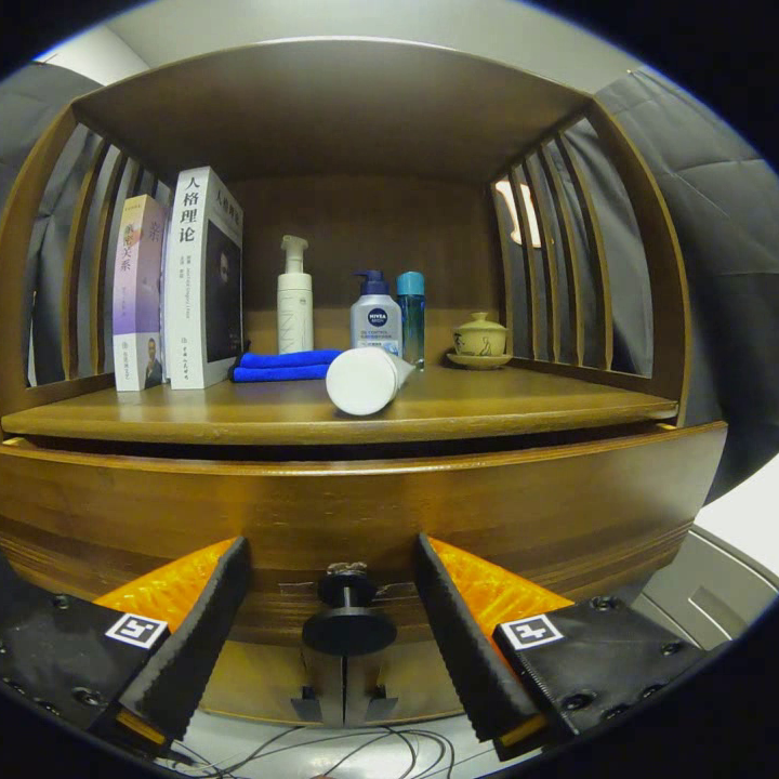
Is the white tube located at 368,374 too wide to grasp if the fingers open to 7.8 cm? -> No.
Is the white tube farther from or closer to the camera than the blue cloth located at 305,358? State which. -> Closer.
quick depth q: does the white tube need to go farther from the cam or closer to the cam to get to the white pump bottle? -> Farther.
